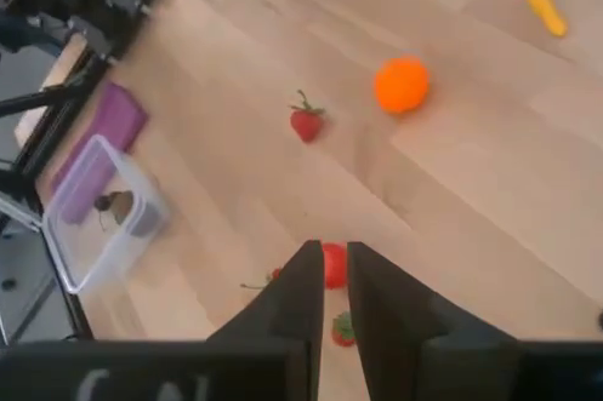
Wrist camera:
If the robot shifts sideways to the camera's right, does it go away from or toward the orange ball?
Toward.

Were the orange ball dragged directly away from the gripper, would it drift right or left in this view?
Right.

